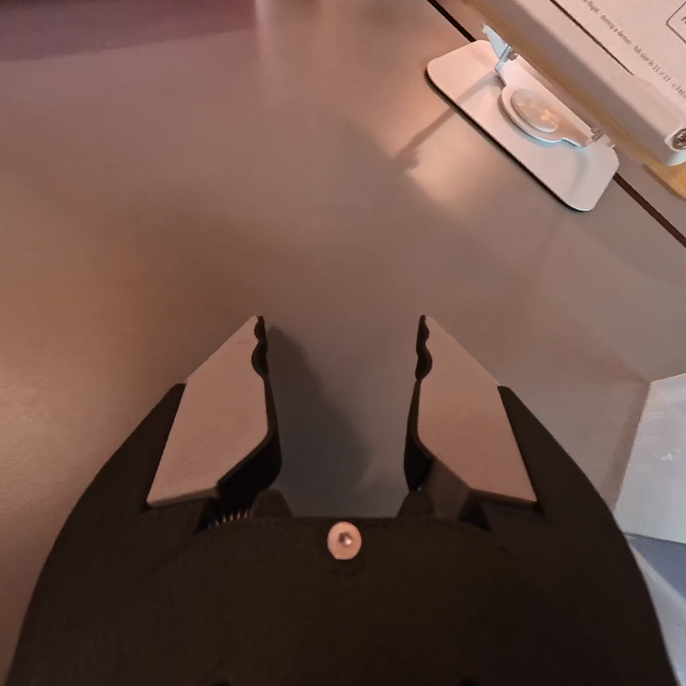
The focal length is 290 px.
(1) What's the distance to pixel (525, 393) from the camera position, in inches?
Solution: 7.7 inches.
(2) Do you think pixel (412, 116) or the white box at (660, 464) is closer to the camera?
Solution: The white box at (660, 464).
(3) Can you tell how far pixel (297, 571) is from the camera, in inches?
Solution: 1.8 inches.
(4) Quick one: depth of pixel (278, 271), in inches?
Solution: 6.9 inches.
(5) How far does pixel (26, 562) lie from the point of view of this shot, in inches?
Solution: 4.1 inches.
(6) Identify whichever of pixel (255, 18) and pixel (383, 535) lies farther from the camera.
Solution: Pixel (255, 18).
